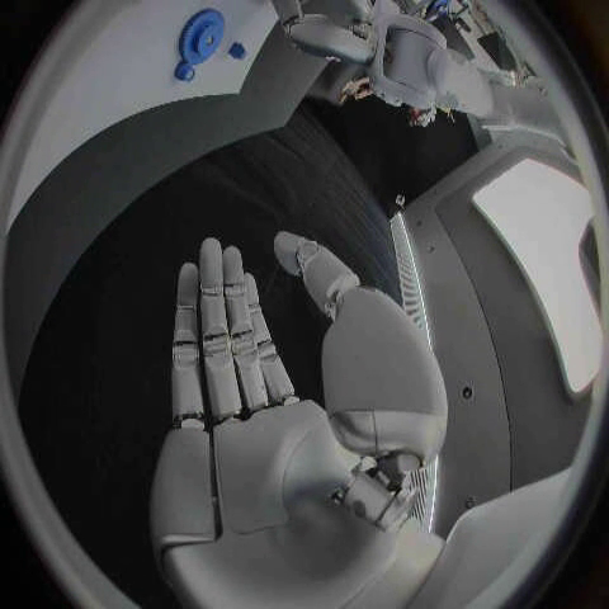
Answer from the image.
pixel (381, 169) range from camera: 240 centimeters
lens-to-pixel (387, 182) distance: 250 centimeters
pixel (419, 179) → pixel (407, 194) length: 32 centimeters
